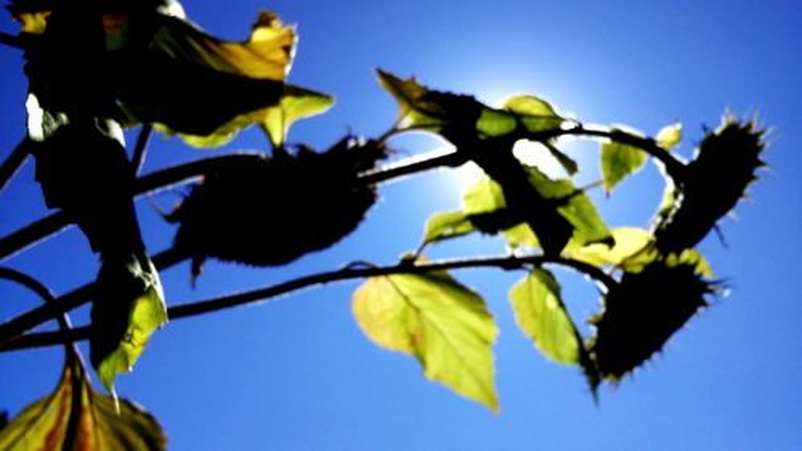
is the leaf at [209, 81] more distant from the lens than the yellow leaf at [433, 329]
No.
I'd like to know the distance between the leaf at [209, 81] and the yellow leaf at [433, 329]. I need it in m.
0.322 meters.
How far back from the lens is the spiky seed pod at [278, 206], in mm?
710 millimeters.
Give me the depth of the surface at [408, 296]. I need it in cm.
95.9 centimeters.
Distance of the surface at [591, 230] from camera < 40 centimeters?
No.
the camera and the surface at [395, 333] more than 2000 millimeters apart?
No.
